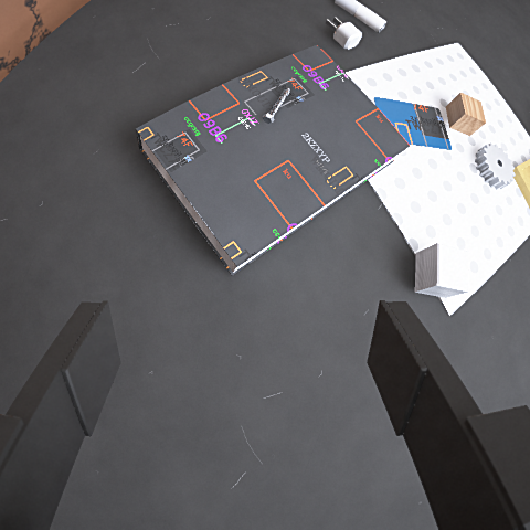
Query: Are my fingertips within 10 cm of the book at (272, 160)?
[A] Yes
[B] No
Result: [B]
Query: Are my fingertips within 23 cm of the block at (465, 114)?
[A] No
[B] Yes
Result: [A]
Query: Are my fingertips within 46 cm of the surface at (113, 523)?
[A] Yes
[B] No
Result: [A]
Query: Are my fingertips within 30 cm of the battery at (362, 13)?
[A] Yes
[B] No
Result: [B]
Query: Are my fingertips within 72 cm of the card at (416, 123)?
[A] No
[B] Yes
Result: [B]
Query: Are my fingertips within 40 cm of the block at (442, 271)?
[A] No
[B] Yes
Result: [B]
